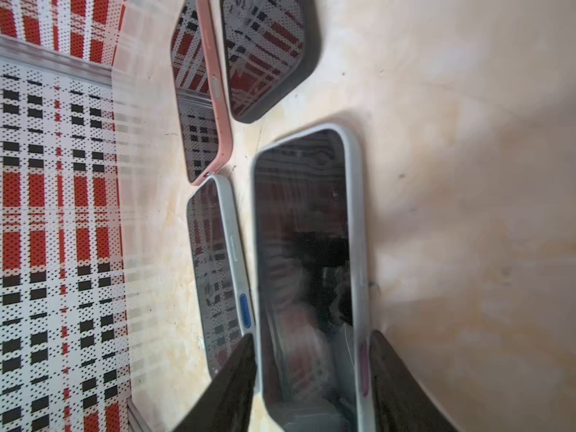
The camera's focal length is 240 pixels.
Prompt: Which is farther out, the pale grey case near (356,209) or the spot at pixel (221,288)?
Response: The spot at pixel (221,288) is further away.

Prompt: Along the viewing direction, how far away is the spot at pixel (518,344) (cm)?
Response: Roughly 6.5 centimetres.

Prompt: Let me know the depth of the spot at pixel (62,67). [cm]
Response: Estimated at 61.6 centimetres.

Prompt: Which object lies further away from the lens, the spot at pixel (300,294) or the spot at pixel (453,175)?
Response: Farther: the spot at pixel (300,294)

